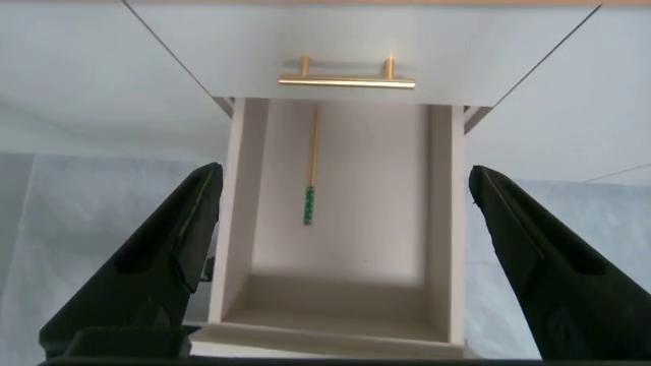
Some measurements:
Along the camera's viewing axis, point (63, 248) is 40.1 in out.
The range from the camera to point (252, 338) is 17.2 in.
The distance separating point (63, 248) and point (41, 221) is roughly 4.5 in.
